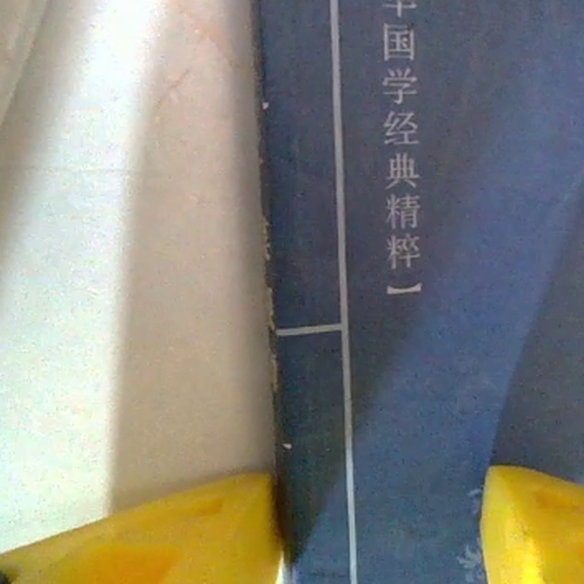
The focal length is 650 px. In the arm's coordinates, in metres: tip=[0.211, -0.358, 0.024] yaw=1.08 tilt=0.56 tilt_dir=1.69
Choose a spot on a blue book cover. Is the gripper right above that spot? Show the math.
Blue book cover: at (579, 226)
Going straight down, the gripper lands at: (376, 501)
Offset right in the picture ≈ 0.028 m
Offset up in the picture ≈ 0.040 m
Picture right, in the arm's axes = (cos(yaw), sin(yaw)) = (cos(1.08), sin(1.08)) = (0.471, 0.882)
Picture up, in the arm's axes = (-sin(yaw), cos(yaw)) = (-0.882, 0.471)
Move = offset right × picture right + offset up × picture up = 0.028 × (0.471, 0.882) + 0.040 × (-0.882, 0.471) = (-0.022, 0.044) m
Target = tip + move = (0.211, -0.358) + (-0.022, 0.044) = (0.189, -0.314) m
Distance to move = √((-0.022)² + 0.044²) = 0.049 m
Lined up (within 0.02 m)? 0.049 ≥ 0.02, so no
